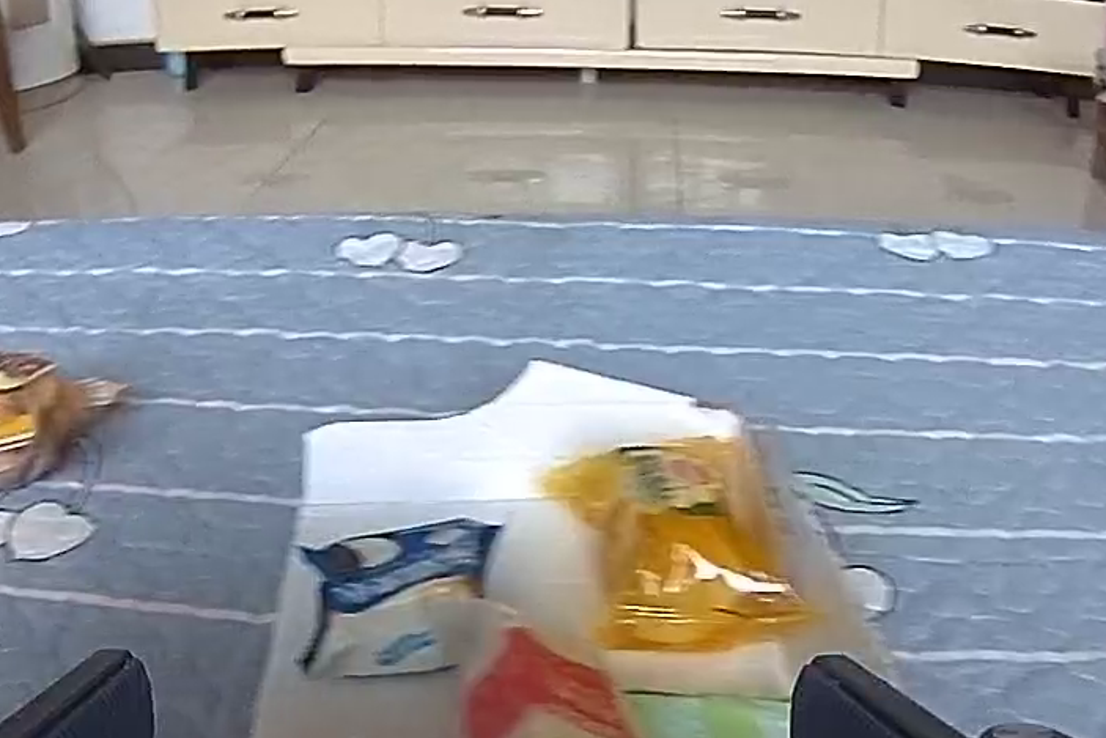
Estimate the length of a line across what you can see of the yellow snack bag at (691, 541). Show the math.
Physical size: about 5.6 cm
Endpoints: (601, 573), (769, 514)
Apparent size = sqrt((769 - 601)^2 + (573 - 514)^2) = 178 px
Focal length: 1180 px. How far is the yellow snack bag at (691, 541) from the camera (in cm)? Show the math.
Distance = focal length * physical size / apparent size = 1180 * 5.6 / 178 = 37.1 cm
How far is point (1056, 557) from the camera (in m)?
0.399
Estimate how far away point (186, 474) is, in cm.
47.2
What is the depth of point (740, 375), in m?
0.529
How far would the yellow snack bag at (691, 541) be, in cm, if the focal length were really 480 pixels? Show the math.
Distance = focal length * physical size / apparent size = 480 * 5.6 / 178 = 15.1 cm
